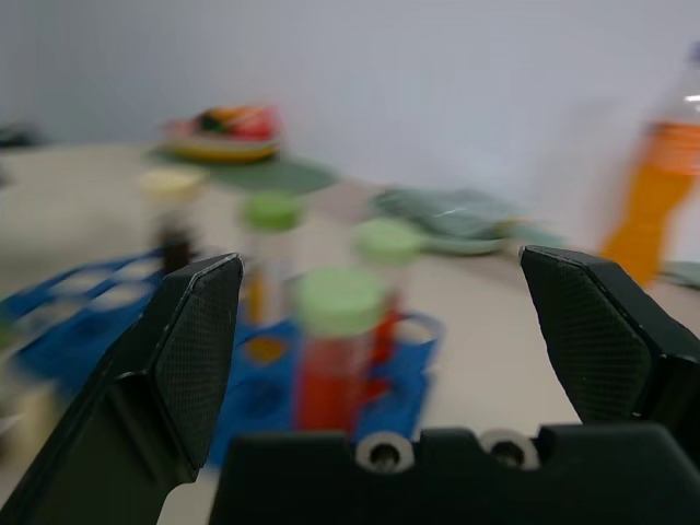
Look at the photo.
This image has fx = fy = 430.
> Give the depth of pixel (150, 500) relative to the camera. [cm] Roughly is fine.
Around 6 cm.
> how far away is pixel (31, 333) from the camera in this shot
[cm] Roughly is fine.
I'd estimate 24 cm.
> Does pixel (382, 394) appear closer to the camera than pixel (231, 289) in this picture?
no
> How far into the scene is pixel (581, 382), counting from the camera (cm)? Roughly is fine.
Somewhere near 8 cm.
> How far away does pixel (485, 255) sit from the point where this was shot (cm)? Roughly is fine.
Roughly 51 cm.
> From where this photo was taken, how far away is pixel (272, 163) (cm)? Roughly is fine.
Roughly 77 cm from the viewpoint.
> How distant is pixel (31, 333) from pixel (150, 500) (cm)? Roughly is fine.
Straight line: 23 cm.
